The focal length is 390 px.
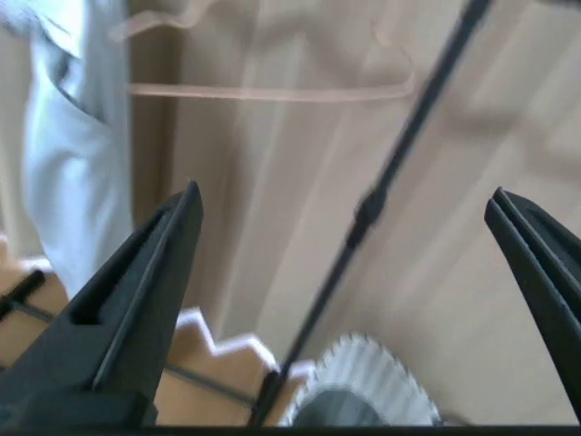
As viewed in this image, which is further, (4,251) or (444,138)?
(4,251)

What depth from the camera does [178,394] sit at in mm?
1106

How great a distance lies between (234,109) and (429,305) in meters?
0.695

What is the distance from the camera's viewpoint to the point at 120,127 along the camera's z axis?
0.375 metres

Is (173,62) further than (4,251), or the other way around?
(4,251)

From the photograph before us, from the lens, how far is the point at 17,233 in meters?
1.195

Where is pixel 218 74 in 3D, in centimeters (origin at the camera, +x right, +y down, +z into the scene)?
(-14.0, -28.2, 78.4)

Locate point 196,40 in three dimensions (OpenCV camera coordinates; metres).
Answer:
(-0.176, -0.336, 0.756)

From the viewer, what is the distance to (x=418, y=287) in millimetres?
989

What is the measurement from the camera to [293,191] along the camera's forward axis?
90.8cm

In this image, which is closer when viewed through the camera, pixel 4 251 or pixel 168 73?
pixel 168 73

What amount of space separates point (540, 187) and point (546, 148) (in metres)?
0.088

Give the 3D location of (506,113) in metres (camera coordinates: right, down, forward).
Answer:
(0.397, -0.192, 0.691)

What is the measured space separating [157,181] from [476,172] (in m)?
0.720

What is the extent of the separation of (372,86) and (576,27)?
1.105ft

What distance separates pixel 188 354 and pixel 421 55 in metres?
1.018

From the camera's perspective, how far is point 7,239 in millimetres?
1230

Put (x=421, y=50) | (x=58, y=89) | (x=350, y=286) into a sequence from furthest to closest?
(x=350, y=286) → (x=421, y=50) → (x=58, y=89)

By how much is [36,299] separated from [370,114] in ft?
3.610

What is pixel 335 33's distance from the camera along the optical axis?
2.250 feet

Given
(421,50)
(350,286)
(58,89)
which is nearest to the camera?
(58,89)

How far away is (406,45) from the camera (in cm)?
66.9

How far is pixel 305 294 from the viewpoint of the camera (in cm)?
111.4
